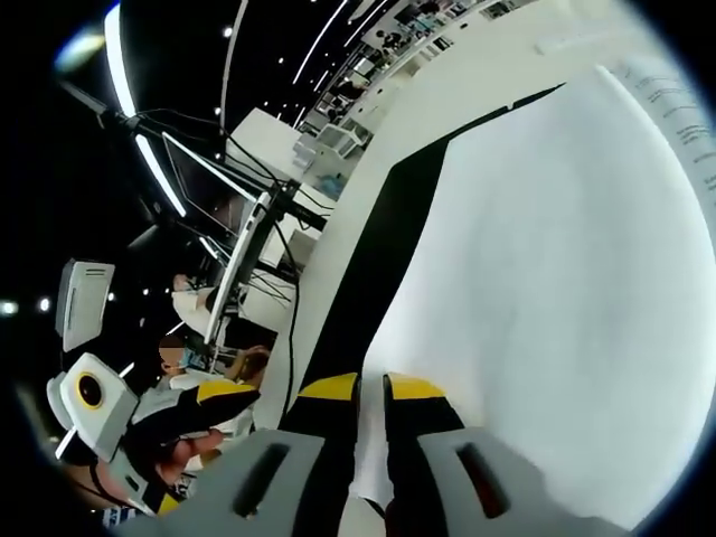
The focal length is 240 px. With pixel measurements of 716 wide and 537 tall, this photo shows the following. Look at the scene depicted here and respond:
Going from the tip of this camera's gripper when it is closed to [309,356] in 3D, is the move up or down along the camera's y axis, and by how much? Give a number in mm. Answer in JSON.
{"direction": "down", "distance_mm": 28}

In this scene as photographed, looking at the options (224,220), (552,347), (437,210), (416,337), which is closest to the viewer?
(552,347)

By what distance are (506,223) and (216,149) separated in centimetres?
503.1

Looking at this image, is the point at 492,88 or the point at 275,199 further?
the point at 275,199

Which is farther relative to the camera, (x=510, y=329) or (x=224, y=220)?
(x=224, y=220)

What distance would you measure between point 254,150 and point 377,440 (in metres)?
4.603

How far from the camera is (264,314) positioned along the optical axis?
1.622 metres

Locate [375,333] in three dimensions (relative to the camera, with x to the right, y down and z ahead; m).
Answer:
(0.006, 0.043, 0.164)

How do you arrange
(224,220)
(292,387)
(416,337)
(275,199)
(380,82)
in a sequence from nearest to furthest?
(416,337), (292,387), (275,199), (224,220), (380,82)

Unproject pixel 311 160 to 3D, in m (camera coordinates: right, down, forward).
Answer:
(-0.889, -1.815, 3.408)

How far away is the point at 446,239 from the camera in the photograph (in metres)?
0.146

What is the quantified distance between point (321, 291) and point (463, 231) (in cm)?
20.5

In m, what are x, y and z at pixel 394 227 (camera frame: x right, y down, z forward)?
(0.025, -0.043, 0.215)

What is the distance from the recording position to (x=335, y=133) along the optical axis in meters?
2.642

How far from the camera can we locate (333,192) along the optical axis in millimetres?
3627

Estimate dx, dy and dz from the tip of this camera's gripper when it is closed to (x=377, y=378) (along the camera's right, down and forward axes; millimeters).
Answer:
(3, 5, 14)

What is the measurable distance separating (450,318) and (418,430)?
0.212ft

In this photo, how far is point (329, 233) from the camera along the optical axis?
1.323ft

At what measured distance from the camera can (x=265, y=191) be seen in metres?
0.368

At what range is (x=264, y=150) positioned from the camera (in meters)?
3.580

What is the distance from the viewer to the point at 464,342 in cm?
10.0

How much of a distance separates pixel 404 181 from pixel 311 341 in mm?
206

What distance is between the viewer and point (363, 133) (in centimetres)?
266.3

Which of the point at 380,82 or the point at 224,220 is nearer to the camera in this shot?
the point at 224,220

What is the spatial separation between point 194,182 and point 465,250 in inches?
20.48

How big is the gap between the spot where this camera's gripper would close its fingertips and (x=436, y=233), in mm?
106

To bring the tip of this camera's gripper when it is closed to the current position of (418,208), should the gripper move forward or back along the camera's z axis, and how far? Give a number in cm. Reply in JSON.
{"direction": "forward", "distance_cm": 7.0}
